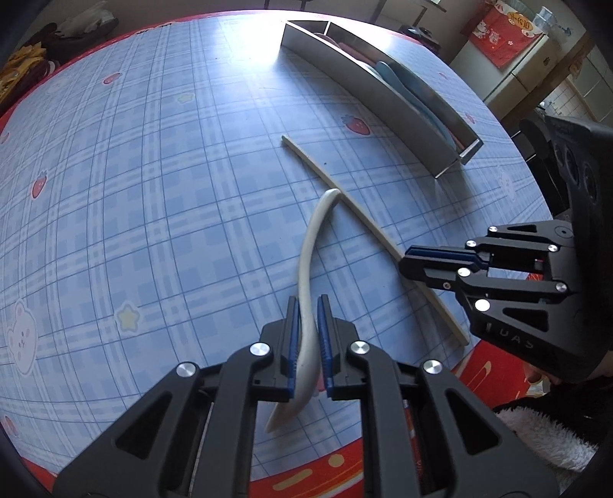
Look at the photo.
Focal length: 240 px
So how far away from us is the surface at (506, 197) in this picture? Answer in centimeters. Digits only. 25.4
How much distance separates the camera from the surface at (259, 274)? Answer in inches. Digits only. 5.4
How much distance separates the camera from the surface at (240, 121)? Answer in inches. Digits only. 6.8
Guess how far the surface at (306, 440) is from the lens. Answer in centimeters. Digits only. 10.9
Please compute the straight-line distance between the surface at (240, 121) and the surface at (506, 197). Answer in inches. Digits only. 14.4
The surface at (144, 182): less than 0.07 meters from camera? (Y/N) N
